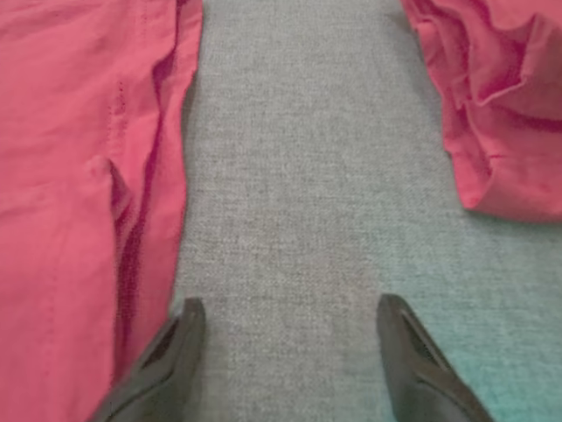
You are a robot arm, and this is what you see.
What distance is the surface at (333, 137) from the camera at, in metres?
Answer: 0.149
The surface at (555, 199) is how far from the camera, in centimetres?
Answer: 11.6
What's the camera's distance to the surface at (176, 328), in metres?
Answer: 0.095
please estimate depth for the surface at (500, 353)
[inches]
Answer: 3.8
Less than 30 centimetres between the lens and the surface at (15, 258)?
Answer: Yes
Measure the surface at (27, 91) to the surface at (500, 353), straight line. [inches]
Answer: 7.1
